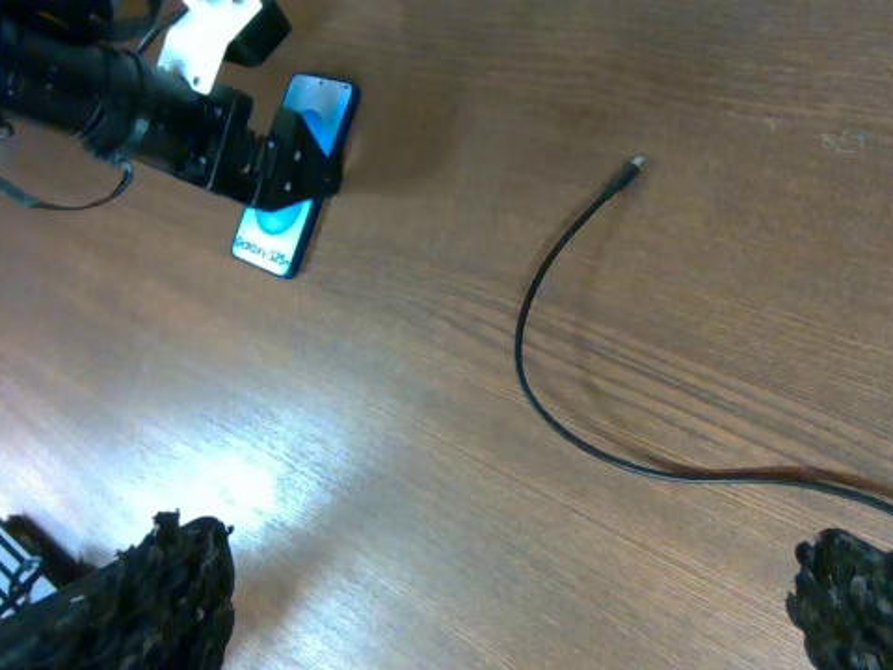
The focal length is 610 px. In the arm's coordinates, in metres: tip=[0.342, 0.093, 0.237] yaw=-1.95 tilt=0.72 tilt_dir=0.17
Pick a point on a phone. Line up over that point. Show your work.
Phone: at (272, 239)
Where the gripper would land: (722, 470)
Error right in the picture: about -0.332 m
Error up in the picture: about 0.168 m
Picture right, in the arm's axes = (cos(yaw), sin(yaw)) = (cos(-1.95), sin(-1.95)) = (-0.370, -0.929)
Picture up, in the arm's axes = (-sin(yaw), cos(yaw)) = (0.929, -0.370)
Move = error right * picture right + error up * picture up = -0.332 * (-0.370, -0.929) + 0.168 * (0.929, -0.370) = (0.279, 0.246) m
New position = tip + move = (0.342, 0.093) + (0.279, 0.246) = (0.621, 0.339) m
Length of the move = sqrt(0.279^2 + 0.246^2) = 0.372 m
Already lined up (within 0.02 m)? 0.372 >= 0.02, so no
